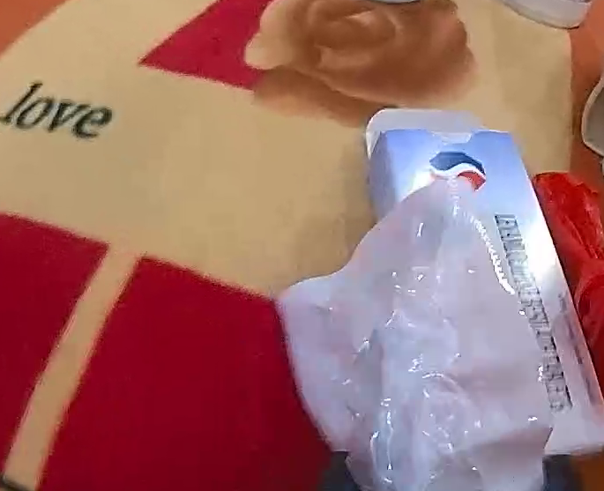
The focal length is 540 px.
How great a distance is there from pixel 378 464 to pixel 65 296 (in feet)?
0.341

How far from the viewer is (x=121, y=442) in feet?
0.412

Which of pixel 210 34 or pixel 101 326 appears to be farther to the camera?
pixel 210 34

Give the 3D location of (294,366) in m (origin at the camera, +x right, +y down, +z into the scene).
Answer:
(-0.002, 0.030, 0.135)

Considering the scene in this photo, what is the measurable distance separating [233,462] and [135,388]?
33 mm

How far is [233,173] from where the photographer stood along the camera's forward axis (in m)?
0.182

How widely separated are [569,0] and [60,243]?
281 mm

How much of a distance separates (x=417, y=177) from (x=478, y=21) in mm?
159

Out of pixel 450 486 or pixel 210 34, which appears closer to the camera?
pixel 450 486

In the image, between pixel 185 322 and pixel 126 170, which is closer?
pixel 185 322

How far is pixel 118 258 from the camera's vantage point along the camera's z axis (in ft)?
0.525

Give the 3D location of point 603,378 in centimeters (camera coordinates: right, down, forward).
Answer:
(7.6, 3.3, 11.9)

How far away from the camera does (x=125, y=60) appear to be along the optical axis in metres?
0.224

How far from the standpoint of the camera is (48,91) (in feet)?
0.691

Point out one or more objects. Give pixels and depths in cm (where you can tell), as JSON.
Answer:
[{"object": "white box", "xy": [540, 291], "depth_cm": 13.3}, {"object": "crumpled clear plastic bag", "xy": [441, 418]}]

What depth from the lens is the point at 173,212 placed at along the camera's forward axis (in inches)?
6.74

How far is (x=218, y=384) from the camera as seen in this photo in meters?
0.136

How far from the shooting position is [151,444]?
126mm
